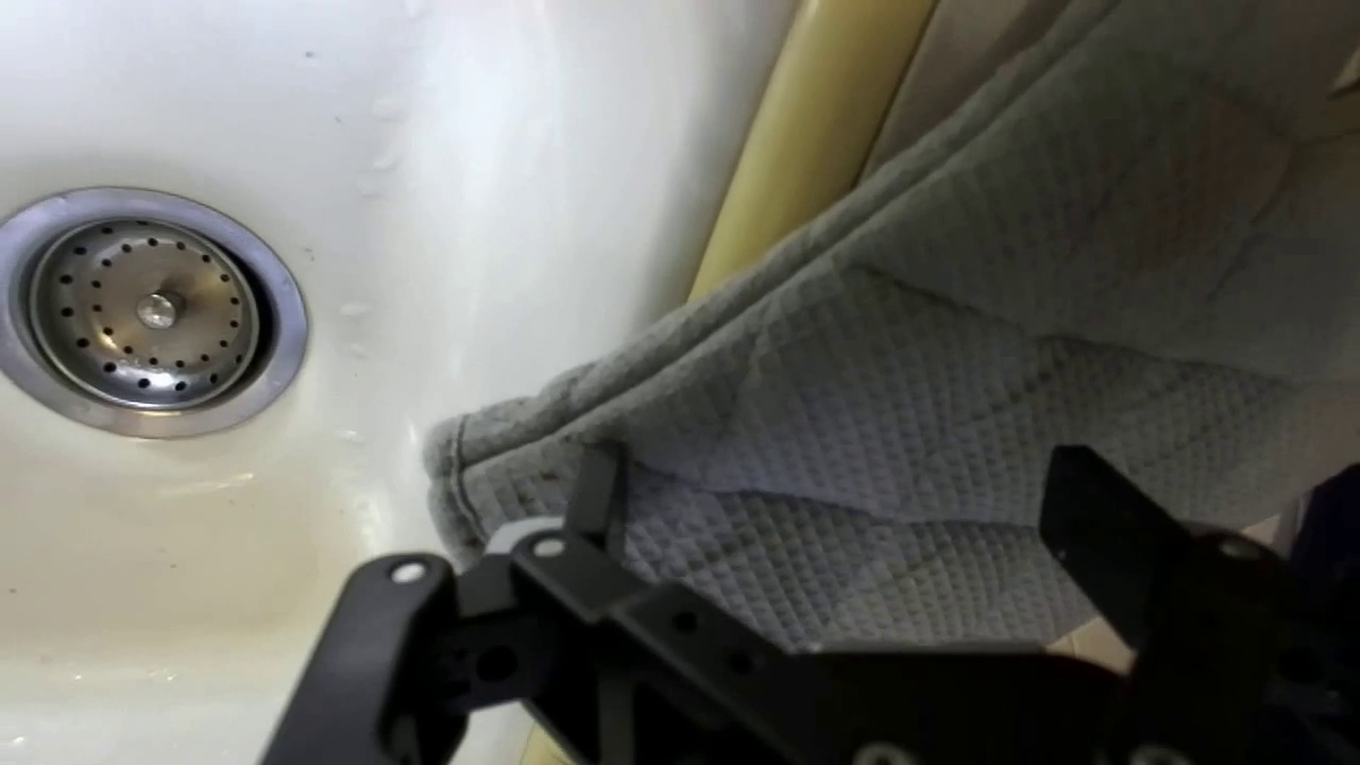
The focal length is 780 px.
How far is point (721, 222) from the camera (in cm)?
18.8
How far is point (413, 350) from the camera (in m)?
0.340
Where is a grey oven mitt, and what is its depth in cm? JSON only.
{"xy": [1074, 283], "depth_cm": 15.1}
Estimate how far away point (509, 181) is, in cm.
28.7
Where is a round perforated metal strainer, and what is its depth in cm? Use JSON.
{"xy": [143, 315], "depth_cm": 32.5}
